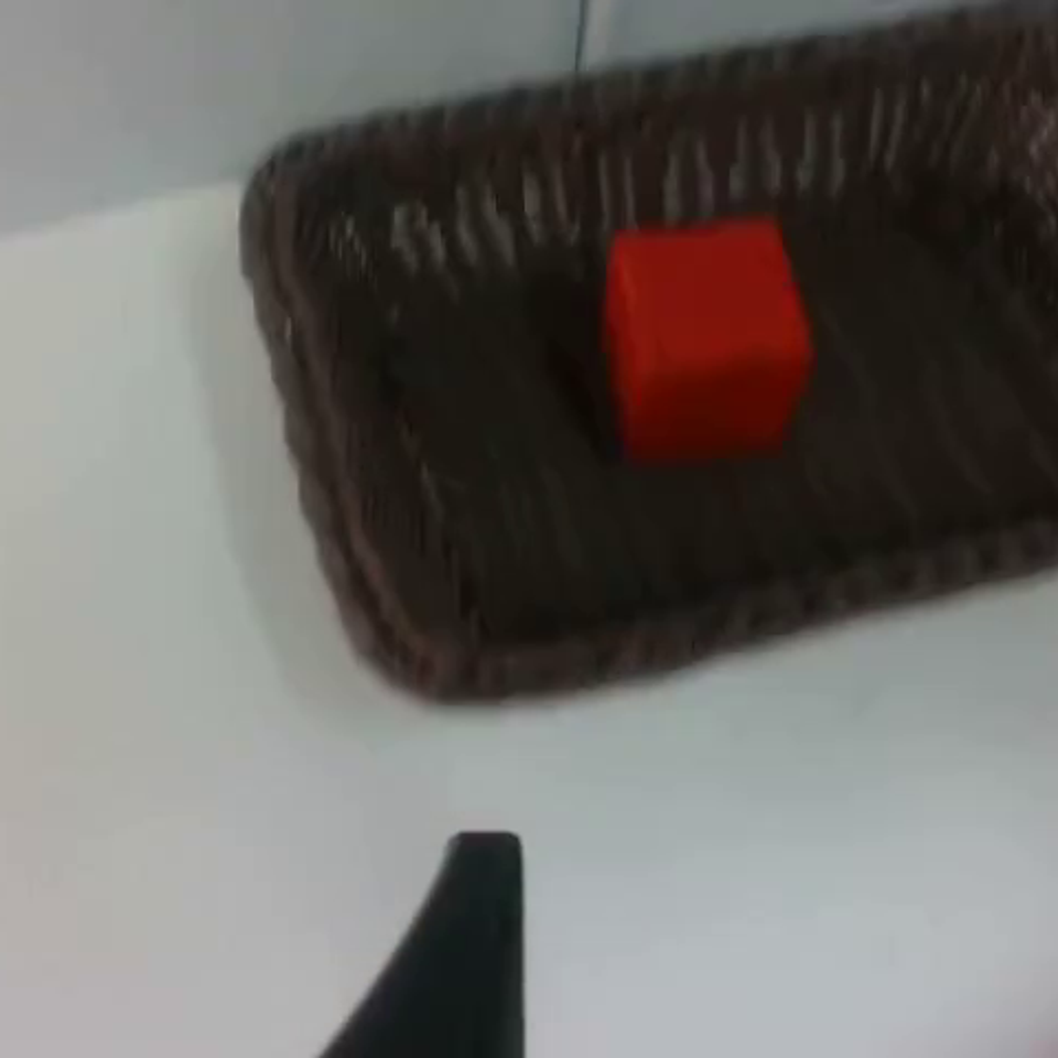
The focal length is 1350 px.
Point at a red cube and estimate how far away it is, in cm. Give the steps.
Location: (708, 329)
Opposite edges: (698, 229), (720, 455)
Size in the image = √((720 - 698)² + (455 - 229)²) = 227 px
Real size ≈ 6.9 cm
Distance from the camera = focal length × real size / size in the image = 1350 × 6.9 / 227 = 41.0 cm
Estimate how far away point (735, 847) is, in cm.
38.7
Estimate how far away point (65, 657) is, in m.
0.406
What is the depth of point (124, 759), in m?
0.393
